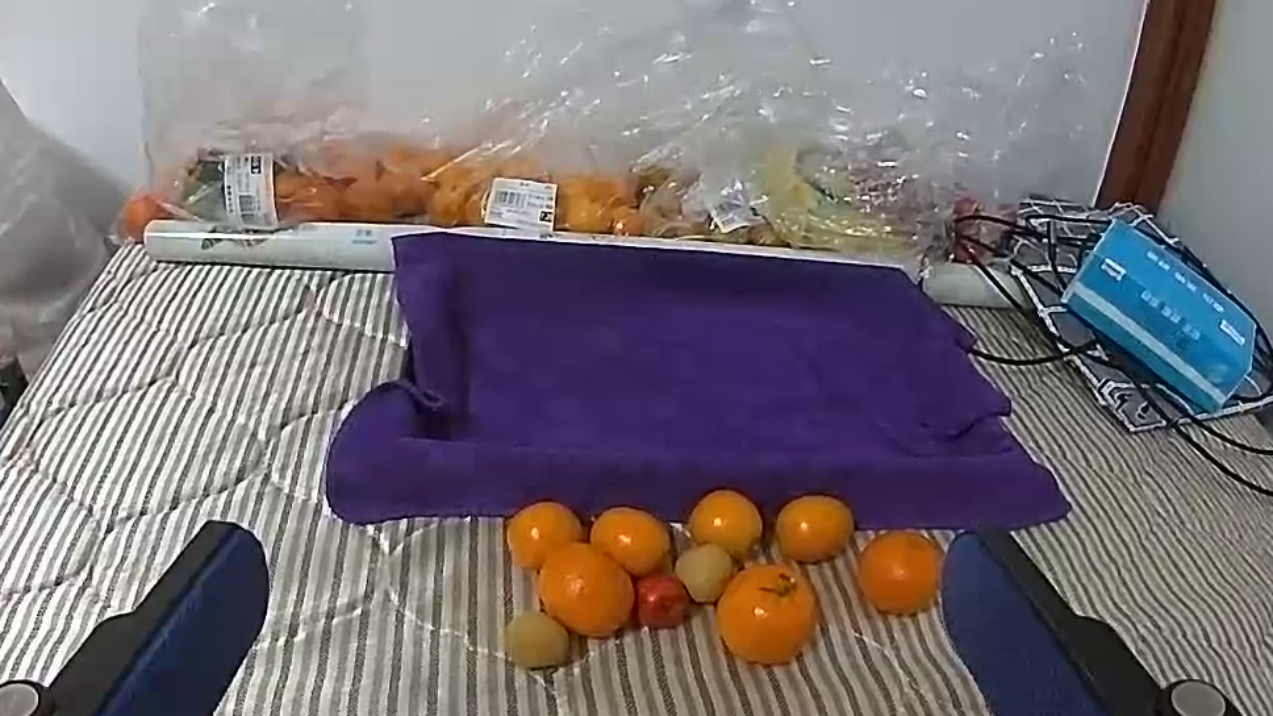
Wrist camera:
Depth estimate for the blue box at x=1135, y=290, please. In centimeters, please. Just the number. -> 50.0
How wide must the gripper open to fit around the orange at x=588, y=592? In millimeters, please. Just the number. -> 43
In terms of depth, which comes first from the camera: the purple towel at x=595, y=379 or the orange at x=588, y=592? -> orange
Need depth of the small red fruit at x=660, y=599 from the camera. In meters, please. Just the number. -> 0.329
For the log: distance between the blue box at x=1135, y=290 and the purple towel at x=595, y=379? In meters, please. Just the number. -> 0.398
